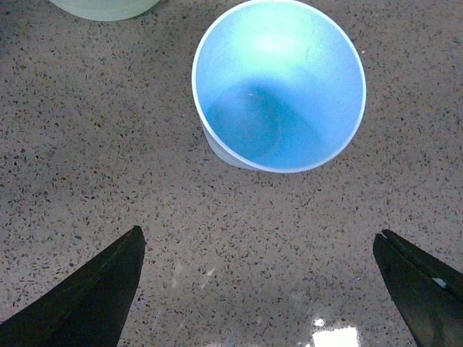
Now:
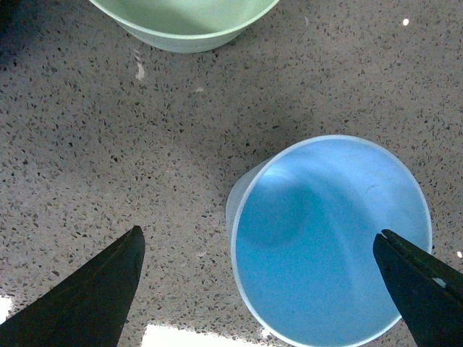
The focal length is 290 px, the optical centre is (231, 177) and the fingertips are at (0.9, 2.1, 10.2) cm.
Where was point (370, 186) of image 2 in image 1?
[307, 50]
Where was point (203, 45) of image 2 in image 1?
[137, 1]
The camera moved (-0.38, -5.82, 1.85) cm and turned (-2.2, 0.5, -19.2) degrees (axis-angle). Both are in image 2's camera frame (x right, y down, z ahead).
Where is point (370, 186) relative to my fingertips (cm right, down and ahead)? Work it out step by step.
In image 1: (307, 50)
Lens distortion: small
With the camera's turn undone = (307, 50) rotated by (2.2, -0.5, 19.2) degrees = (345, 69)
Shift in y = 69 - 186 = -117 px
Pixels from centre = 69 - 177 = -108 px
Depth = (focal length * move down - pixels from centre * move ahead) / shift = (290 * (-5.82) - (-108) * 1.85) / (-117) = (-1687.8 - (-199.8)) / (-117) = -1488 / (-117) = 12.7 cm
Right of the camera = (x - centre x) * depth / focal length = (370 - 231) * 12.7 / 290 = 6.1 cm
Down from the camera = (y - centre y) * depth / focal length = (186 - 177) * 12.7 / 290 = 0.4 cm
From the fingertips = (right, down, depth) - fingertips = (6.1, 0.4, 12.7) - (0.9, 2.1, 10.2) = (5.2, -1.7, 2.5) cm
Between the fingers? no
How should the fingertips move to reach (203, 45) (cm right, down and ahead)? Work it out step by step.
In image 1: (137, 1)
Lens distortion: small
With the camera's turn undone = (137, 1) rotated by (2.2, -0.5, 19.2) degrees = (199, -37)
Shift in y = -37 - 45 = -82 px
Pixels from centre = -37 - 177 = -214 px
Depth = (focal length * move down - pixels from centre * move ahead) / shift = (290 * (-5.82) - (-214) * 1.85) / (-82) = (-1687.8 - (-395.9)) / (-82) = -1291.9 / (-82) = 15.8 cm
Right of the camera = (x - centre x) * depth / focal length = (203 - 231) * 15.8 / 290 = -1.5 cm
Down from the camera = (y - centre y) * depth / focal length = (45 - 177) * 15.8 / 290 = -7.2 cm
From the fingertips = (right, down, depth) - fingertips = (-1.5, -7.2, 15.8) - (0.9, 2.1, 10.2) = (-2.4, -9.3, 5.6) cm
Between the fingers? no
